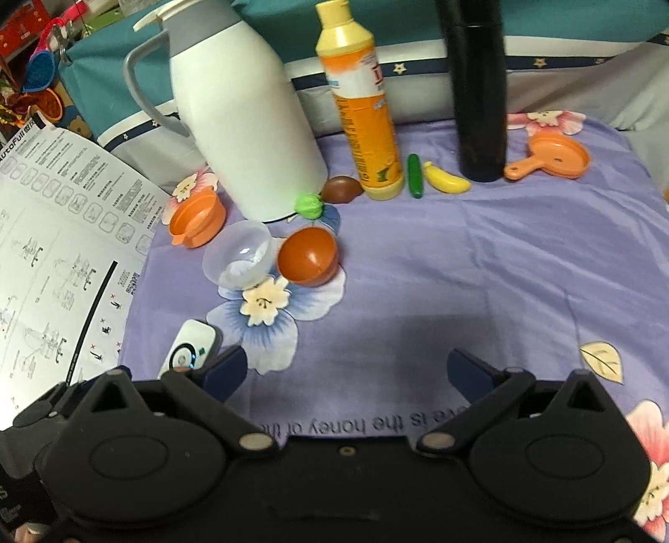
Locate an orange toy pan with one point. If it isn't there, say not visible. -> (552,158)
What's the z-distance of the black flask from the camera? (Unit: inches) Roughly is fine. Digits only. If it isn't there, say not visible. -> 10
Please report the distance between the lens and the surface at (367,364). (Unit: inches) Roughly is fine. Digits only. -> 11
Does the gap between the lens and the surface at (584,129) exceed 22 inches? (yes/no) -> no
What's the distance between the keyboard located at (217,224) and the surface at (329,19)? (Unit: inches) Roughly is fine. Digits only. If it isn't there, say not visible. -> not visible
Do you have the small red-brown bowl in sight? (yes/no) -> yes
How far does the camera sit from the white thermos jug? (Unit: inches) Roughly is fine. Digits only. If it isn't there, say not visible. -> 12
